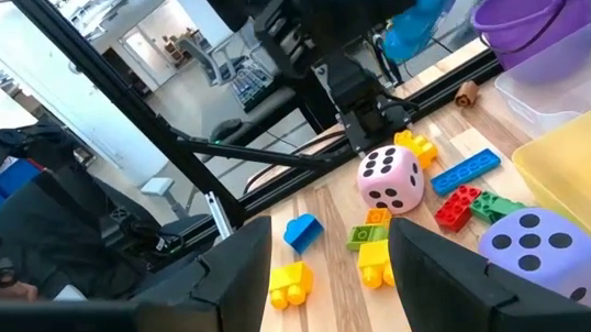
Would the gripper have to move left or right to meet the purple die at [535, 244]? right
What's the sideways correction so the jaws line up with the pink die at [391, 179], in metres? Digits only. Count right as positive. 0.120
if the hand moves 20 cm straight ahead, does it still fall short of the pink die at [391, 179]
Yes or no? Yes.
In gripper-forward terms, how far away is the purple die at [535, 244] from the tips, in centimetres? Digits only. 18.0
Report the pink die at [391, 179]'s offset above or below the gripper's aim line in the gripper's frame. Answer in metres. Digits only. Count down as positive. 0.135
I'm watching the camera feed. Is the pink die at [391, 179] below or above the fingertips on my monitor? Above.
